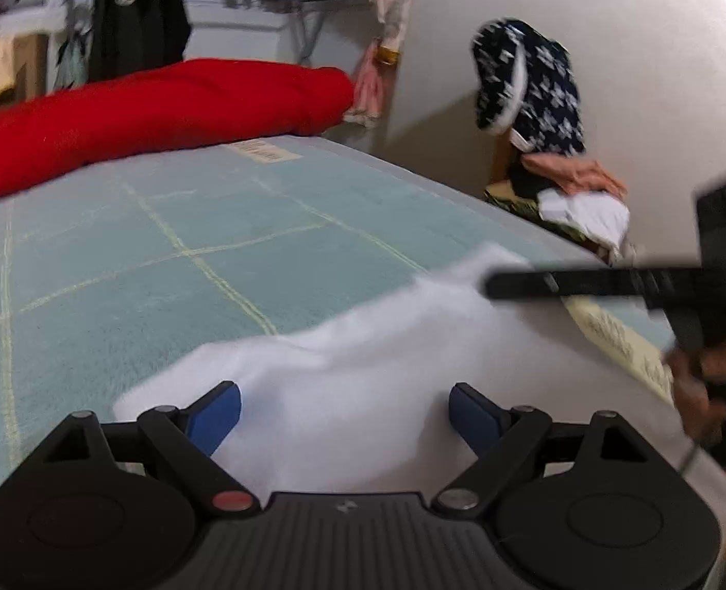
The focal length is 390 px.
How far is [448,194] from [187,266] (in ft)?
1.316

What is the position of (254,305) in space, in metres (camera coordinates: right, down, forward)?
(-0.071, 0.007, 0.246)

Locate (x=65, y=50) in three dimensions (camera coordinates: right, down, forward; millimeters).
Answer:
(-1245, -1044, 999)

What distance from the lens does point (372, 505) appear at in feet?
0.201

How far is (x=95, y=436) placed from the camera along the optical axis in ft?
0.225

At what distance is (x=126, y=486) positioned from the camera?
5.6 cm

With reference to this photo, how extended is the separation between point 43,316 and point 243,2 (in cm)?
243.2

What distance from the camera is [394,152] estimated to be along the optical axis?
1739 mm

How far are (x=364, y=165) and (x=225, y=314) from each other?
0.443 metres

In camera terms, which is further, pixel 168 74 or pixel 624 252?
pixel 624 252

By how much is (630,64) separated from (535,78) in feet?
1.440

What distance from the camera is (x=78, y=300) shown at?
0.213 metres

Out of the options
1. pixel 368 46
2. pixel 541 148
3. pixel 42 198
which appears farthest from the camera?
pixel 368 46

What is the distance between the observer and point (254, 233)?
33.3cm

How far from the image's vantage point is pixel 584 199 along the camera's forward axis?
85.5 cm

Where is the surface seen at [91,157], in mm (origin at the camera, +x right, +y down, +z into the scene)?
(-390, -200, 428)

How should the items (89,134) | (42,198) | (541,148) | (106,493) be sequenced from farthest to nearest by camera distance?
(541,148) > (89,134) > (42,198) > (106,493)

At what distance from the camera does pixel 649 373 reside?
0.257m

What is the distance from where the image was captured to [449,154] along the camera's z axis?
1.522 m

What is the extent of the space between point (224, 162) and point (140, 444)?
19.85 inches

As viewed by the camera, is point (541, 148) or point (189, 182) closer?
point (189, 182)

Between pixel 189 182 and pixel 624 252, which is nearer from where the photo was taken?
pixel 189 182

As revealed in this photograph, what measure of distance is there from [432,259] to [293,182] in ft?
0.721
